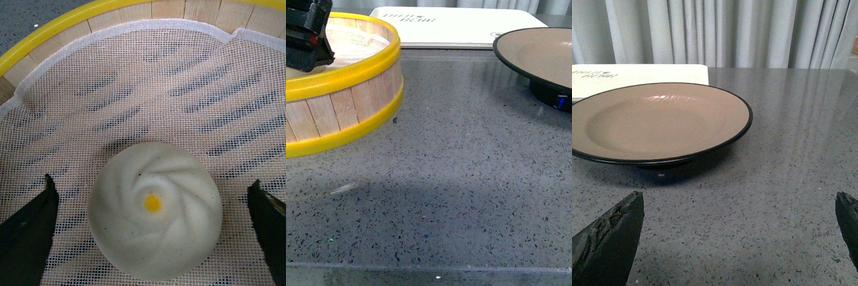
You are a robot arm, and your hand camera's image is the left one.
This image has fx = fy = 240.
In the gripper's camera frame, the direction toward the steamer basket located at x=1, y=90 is up.
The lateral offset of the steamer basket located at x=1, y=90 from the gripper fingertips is 2.9 inches to the left.
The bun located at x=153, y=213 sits 0.6 inches from the gripper's fingertips.
